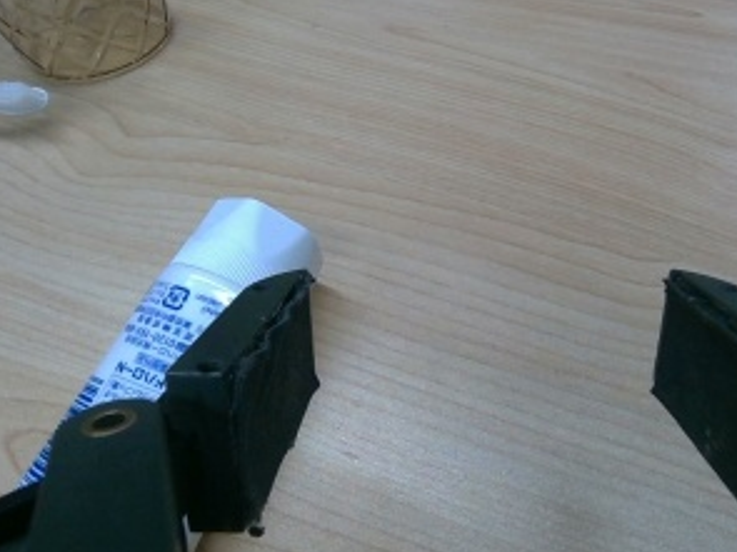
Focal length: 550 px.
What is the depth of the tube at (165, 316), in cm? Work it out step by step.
Actual size ≈ 6.2 cm
Edge pixels: (95, 370), (291, 219)
Apparent size = sqrt((291 - 95)^2 + (370 - 219)^2) = 247 px
Depth = focal length * actual size / apparent size = 550 * 6.2 / 247 = 13.8 cm
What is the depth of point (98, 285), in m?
0.186
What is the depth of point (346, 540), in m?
0.139
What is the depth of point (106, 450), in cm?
6.0
